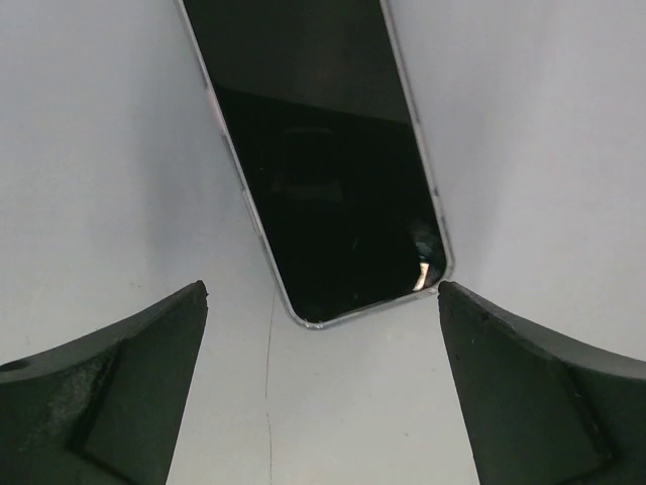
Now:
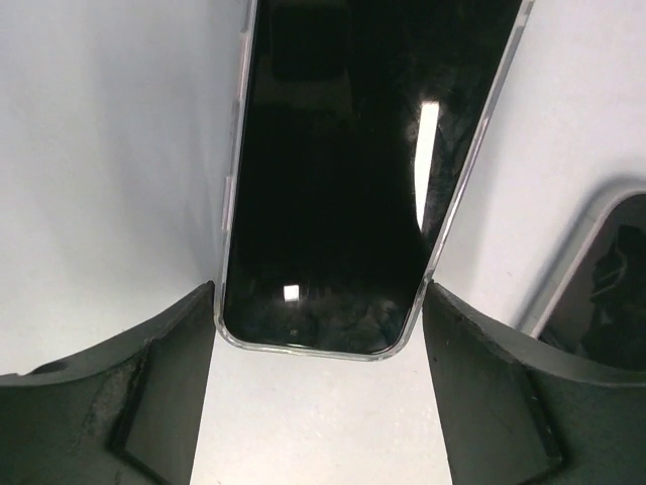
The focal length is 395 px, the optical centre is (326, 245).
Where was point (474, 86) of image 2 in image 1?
moved
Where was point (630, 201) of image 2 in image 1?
out of view
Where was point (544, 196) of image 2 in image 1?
out of view
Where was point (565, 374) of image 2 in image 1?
on the gripper
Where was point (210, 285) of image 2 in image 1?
on the gripper
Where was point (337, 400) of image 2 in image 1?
out of view
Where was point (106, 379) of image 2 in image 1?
on the gripper
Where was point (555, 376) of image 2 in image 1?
on the gripper
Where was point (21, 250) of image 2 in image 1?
out of view
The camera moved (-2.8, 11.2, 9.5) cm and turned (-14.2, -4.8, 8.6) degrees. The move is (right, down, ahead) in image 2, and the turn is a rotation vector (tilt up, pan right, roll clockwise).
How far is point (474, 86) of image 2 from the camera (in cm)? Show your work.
Match in image 1: it moved, so can't triangulate
Depth ≈ 11.4 cm
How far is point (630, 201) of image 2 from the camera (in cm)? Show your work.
Match in image 1: out of view, so can't triangulate
Depth ≈ 14.6 cm
